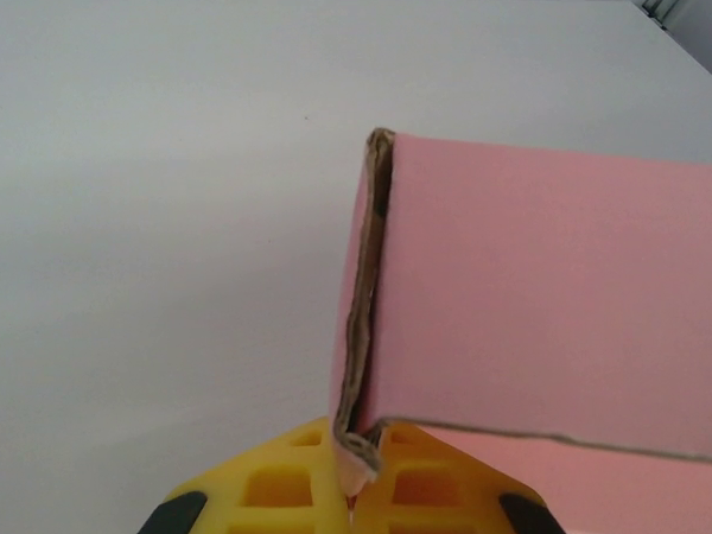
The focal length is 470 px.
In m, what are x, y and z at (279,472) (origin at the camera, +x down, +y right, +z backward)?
(0.032, -0.012, -0.071)

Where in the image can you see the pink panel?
(547, 296)

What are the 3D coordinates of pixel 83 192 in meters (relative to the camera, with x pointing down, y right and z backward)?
(-0.044, -0.162, -0.274)

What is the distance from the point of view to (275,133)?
13.32 inches

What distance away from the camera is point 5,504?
18.7 centimetres

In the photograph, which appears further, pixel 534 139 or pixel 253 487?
pixel 534 139

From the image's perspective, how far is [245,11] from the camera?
0.41 meters

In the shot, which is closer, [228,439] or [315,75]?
[228,439]

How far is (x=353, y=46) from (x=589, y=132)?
0.763 feet

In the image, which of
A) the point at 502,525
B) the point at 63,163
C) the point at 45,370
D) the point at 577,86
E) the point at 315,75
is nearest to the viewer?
the point at 502,525

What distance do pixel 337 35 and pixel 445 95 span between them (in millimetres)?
114

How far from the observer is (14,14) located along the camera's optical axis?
0.34 m

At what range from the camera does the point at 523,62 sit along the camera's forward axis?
0.47 meters

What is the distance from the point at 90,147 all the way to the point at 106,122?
0.96 inches

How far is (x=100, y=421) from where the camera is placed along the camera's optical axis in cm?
21.1

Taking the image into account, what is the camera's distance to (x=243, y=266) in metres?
0.27

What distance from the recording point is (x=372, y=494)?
0.210ft

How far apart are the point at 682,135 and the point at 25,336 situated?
22.66 inches
